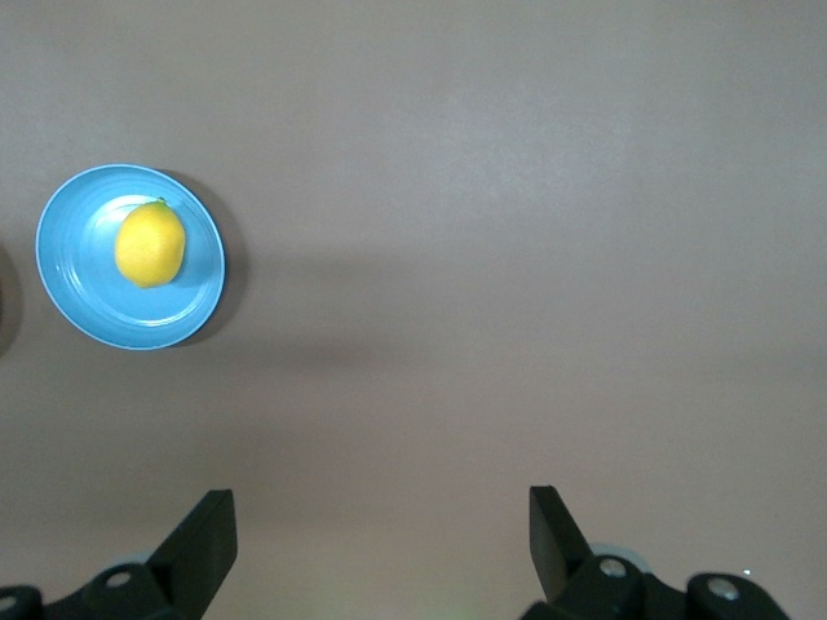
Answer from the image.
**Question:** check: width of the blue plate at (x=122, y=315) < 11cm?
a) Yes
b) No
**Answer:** b) No

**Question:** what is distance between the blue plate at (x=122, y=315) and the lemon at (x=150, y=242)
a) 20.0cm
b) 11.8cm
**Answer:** b) 11.8cm

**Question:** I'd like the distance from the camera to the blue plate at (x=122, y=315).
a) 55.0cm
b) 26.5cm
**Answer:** a) 55.0cm

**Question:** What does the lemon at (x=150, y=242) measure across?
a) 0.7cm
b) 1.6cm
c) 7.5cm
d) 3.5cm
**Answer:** c) 7.5cm

